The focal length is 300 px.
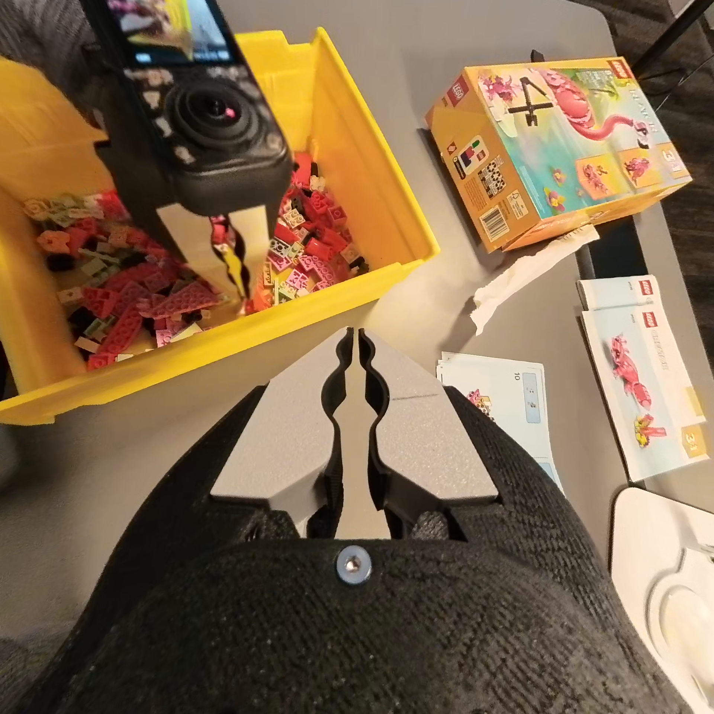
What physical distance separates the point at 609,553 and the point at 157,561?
424 millimetres

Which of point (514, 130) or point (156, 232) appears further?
point (514, 130)

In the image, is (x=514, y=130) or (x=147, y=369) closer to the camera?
(x=147, y=369)

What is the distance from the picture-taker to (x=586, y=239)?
1.242 ft

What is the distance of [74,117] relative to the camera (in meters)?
0.218

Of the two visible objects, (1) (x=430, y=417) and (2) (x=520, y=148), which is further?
(2) (x=520, y=148)

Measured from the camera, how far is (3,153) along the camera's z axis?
217 millimetres

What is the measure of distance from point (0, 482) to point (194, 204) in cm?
27.8

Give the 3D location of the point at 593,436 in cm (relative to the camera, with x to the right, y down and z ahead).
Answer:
(26.4, 8.9, 33.5)

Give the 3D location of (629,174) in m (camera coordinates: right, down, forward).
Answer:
(0.315, -0.211, 0.347)

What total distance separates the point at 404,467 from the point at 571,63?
54.6cm

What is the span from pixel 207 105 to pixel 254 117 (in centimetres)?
1.3

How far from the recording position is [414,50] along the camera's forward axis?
40.3 centimetres

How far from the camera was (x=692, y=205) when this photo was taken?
158.5cm

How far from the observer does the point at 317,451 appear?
7.5 cm

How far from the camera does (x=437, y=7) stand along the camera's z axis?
0.432 m

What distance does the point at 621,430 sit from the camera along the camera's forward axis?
0.339m
